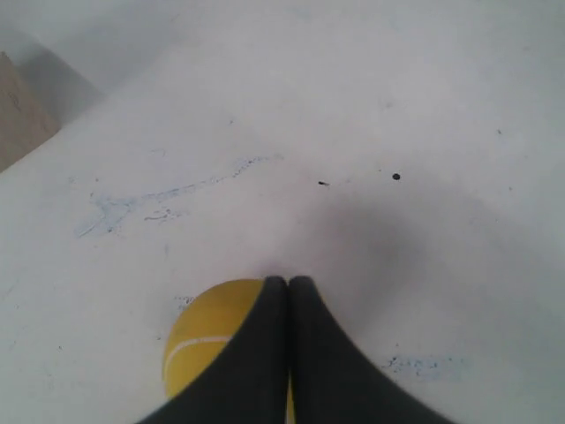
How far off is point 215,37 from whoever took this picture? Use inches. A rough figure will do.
Along the camera's viewing axis, point 215,37 is 12 in out.

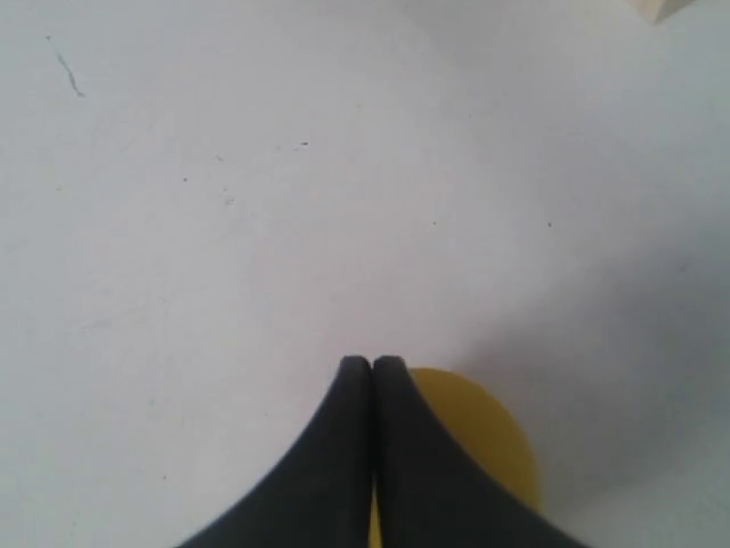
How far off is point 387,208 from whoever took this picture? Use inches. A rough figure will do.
Along the camera's viewing axis, point 387,208 is 8 in out.

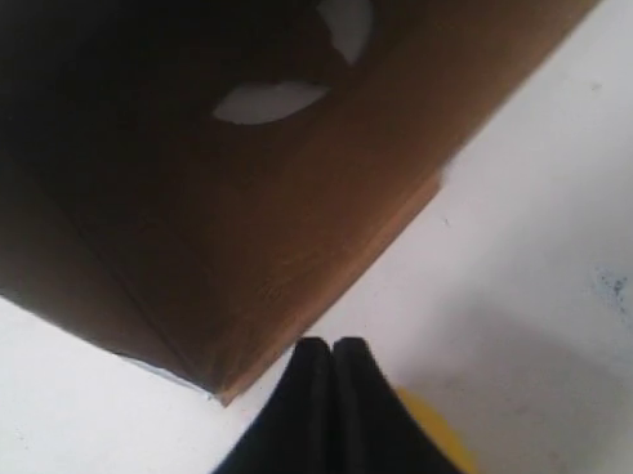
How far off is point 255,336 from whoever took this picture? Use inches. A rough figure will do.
Along the camera's viewing axis, point 255,336 is 8 in out.

